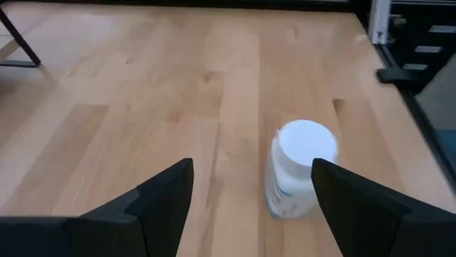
<question>How far away along the pointing direction is the white bottle seen at x=304, y=142 from the gripper fingertips?</question>
<answer>4.5cm.</answer>
<question>If I wanted my jaws lined up with the white bottle seen at x=304, y=142, how far would I slide sideways?</question>
<answer>Right 3.9cm.</answer>
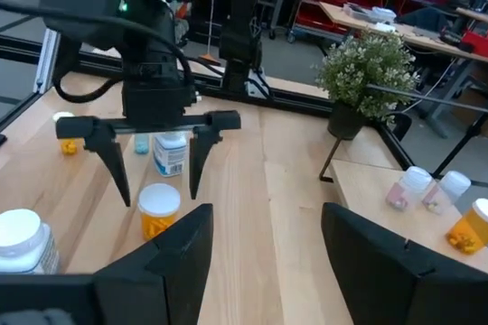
<question>How far away along the pointing direction is the small orange pill bottle seen at x=160, y=199 from the gripper fingertips?</question>
<answer>19.1cm.</answer>
<question>If I wanted my jaws lined up with the small orange pill bottle seen at x=160, y=199, how far would I slide sideways?</question>
<answer>Left 9.7cm.</answer>
